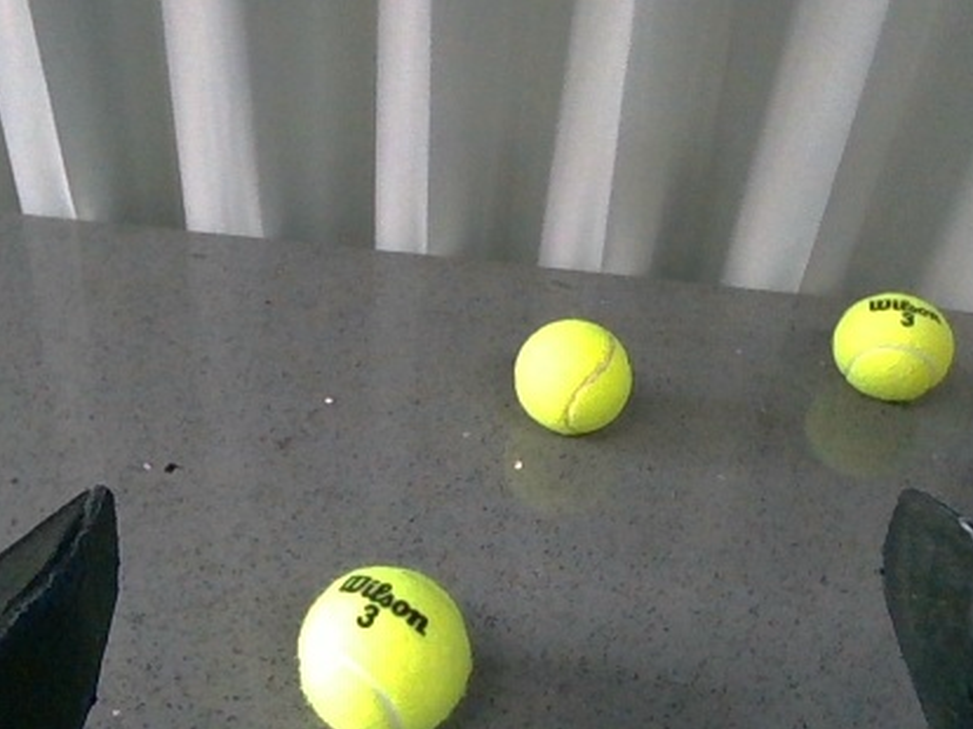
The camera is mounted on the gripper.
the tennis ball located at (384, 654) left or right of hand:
left
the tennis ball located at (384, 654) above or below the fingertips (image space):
below
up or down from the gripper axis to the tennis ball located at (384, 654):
down
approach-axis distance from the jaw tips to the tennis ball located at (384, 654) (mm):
160
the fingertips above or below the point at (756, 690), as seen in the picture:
above
